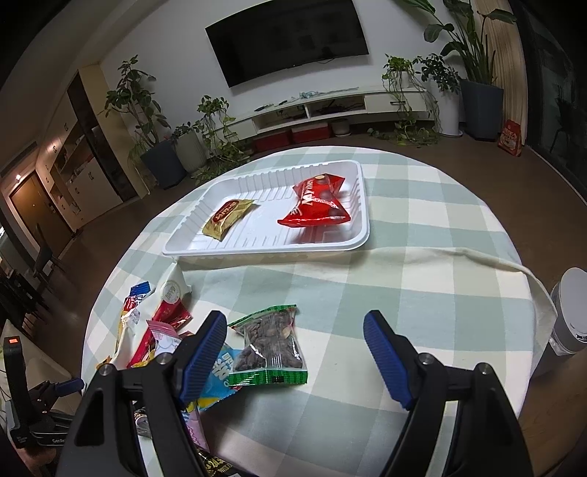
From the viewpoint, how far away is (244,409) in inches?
5.63

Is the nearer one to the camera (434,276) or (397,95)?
(434,276)

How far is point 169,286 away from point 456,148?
184.7cm

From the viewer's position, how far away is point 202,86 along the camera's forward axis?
1600 millimetres

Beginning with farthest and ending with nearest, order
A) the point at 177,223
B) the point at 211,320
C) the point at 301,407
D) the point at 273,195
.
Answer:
the point at 177,223
the point at 273,195
the point at 301,407
the point at 211,320

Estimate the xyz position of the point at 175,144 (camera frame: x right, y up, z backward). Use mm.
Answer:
(-1191, 1097, -1818)

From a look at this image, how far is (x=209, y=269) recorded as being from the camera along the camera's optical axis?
0.264 metres

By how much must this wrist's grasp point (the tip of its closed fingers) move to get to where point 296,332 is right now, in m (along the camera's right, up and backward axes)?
(0.000, -0.029, -0.052)

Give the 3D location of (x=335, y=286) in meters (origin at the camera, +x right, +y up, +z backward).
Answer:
(0.037, -0.029, -0.203)

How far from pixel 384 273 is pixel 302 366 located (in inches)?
4.29

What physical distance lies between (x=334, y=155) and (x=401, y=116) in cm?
154.4

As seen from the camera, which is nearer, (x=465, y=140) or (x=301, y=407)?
(x=301, y=407)

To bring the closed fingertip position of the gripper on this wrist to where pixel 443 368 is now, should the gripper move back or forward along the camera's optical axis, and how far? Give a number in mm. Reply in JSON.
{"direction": "back", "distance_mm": 70}

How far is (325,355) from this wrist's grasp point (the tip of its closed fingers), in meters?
0.057

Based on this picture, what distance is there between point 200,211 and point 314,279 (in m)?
0.243

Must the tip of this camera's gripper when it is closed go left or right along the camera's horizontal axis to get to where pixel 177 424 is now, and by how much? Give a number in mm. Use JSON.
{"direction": "left", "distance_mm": 32}

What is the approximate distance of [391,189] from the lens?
28.1 centimetres

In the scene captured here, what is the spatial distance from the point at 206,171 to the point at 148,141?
91.1 centimetres

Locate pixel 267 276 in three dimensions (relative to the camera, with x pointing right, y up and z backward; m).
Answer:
(-0.029, -0.024, -0.233)

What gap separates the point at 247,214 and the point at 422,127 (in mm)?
1733

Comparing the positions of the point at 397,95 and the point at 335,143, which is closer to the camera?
the point at 397,95

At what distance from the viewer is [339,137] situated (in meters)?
1.762

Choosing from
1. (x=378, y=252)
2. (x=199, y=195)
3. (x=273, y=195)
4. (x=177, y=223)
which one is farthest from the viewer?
(x=199, y=195)

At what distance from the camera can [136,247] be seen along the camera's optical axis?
1.341 ft

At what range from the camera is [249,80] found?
1.573 m

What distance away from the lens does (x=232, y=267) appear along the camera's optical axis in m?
0.254

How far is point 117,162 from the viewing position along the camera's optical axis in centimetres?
202.6
